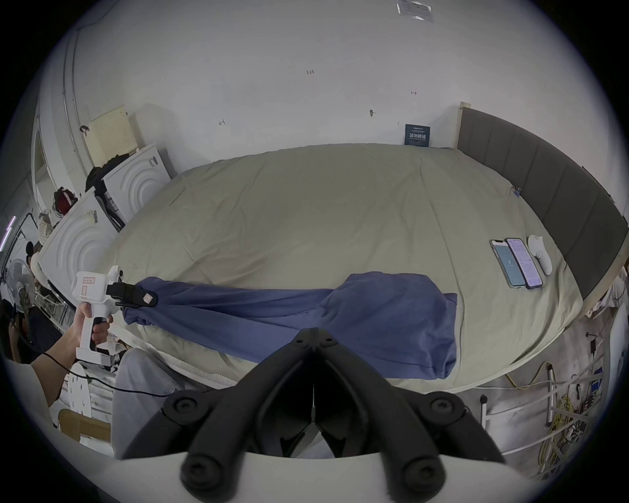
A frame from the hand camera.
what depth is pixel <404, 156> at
73.3 centimeters
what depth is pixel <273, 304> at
30.0 centimeters
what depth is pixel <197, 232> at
50.0 centimeters
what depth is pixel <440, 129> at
85.7 centimeters
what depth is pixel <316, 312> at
28.2 centimeters
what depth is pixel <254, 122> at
98.2 centimeters
